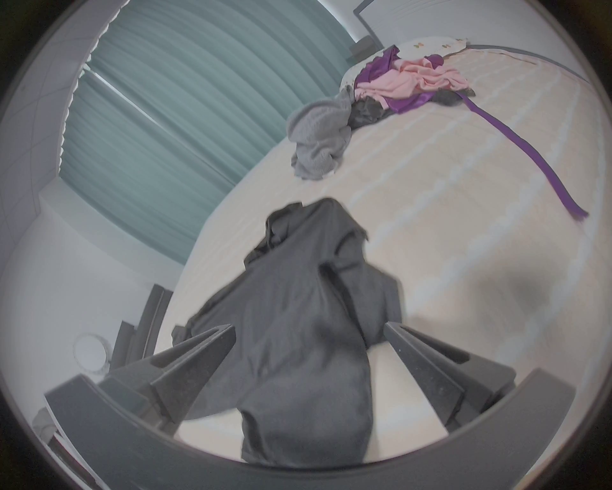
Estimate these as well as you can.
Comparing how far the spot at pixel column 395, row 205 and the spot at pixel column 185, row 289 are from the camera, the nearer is the spot at pixel column 395, row 205.
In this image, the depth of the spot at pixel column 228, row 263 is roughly 41 cm.
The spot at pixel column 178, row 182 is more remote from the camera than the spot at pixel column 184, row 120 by 38 cm.
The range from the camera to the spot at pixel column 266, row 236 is 28 cm.
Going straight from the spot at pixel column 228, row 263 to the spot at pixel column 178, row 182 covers 166 cm.
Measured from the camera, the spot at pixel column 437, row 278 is 11 cm away.
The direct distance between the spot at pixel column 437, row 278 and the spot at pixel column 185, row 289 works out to 85 cm.
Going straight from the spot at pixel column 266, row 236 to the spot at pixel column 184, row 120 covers 164 cm.
